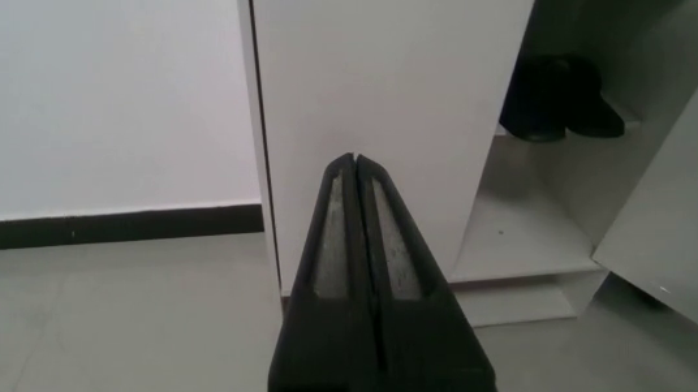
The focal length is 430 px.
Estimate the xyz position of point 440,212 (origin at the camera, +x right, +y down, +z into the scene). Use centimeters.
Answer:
(11.0, 2.0, 52.7)

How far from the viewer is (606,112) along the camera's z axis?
55.0 centimetres

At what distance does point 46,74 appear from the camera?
59.6 centimetres

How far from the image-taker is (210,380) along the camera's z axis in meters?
0.642

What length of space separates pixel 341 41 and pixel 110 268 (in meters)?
0.659

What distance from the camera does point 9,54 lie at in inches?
22.38

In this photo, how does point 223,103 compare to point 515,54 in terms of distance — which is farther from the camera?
point 223,103

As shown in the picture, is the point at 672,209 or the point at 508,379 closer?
the point at 672,209

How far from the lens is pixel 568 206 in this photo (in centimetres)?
72.6

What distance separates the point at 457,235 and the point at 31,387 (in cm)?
67.1

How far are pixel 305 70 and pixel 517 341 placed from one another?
58.4 centimetres

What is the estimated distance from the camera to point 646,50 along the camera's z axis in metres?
0.551

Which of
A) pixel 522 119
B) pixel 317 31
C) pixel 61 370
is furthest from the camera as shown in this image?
pixel 61 370

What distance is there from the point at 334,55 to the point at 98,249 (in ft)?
2.243

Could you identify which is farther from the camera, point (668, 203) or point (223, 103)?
point (223, 103)

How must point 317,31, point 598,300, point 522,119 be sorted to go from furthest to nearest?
point 598,300, point 522,119, point 317,31

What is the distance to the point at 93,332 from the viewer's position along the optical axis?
68.4cm

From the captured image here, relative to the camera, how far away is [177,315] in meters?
0.714

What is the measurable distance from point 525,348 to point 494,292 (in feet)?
0.323

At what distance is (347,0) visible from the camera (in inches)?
13.42

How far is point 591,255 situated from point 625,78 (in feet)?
0.836

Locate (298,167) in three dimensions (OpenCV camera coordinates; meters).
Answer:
(-0.053, -0.030, 0.439)

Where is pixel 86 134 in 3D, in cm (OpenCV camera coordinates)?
(-43.2, -10.0, 66.7)
